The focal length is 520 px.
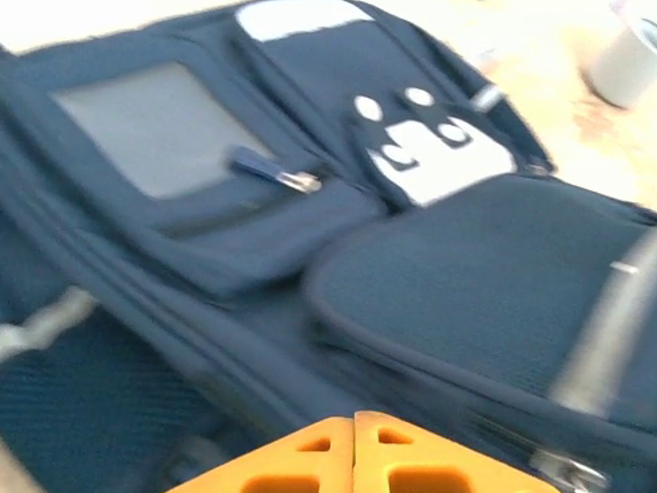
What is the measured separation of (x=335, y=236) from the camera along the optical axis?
22.8cm

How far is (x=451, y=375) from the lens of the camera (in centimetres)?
13.9

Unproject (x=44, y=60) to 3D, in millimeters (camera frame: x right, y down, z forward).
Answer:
(-134, -88, 249)

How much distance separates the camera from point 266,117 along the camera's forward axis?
271 mm

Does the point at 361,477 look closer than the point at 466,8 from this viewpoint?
Yes

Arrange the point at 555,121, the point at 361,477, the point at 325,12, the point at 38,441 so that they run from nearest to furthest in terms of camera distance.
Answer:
the point at 361,477
the point at 38,441
the point at 325,12
the point at 555,121

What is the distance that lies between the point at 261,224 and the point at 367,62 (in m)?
0.158

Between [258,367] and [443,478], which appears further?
[258,367]

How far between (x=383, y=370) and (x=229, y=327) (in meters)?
0.057

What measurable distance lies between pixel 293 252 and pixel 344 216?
38mm

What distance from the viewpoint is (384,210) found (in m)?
0.261

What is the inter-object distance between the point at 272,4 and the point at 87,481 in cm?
27.6

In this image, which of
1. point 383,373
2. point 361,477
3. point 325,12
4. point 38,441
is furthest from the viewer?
point 325,12

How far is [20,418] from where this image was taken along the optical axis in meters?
0.198

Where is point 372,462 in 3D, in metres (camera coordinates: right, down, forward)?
(0.006, 0.030, 0.072)

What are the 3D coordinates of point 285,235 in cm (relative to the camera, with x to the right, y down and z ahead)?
(-1.8, -0.5, 22.2)

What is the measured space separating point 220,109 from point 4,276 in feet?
0.406

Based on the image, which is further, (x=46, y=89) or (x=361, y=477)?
(x=46, y=89)

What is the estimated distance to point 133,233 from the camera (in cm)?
20.2

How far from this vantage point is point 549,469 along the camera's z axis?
0.127m

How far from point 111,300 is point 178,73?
135 millimetres

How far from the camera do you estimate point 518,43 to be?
54.9cm

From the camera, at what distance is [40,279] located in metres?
0.218
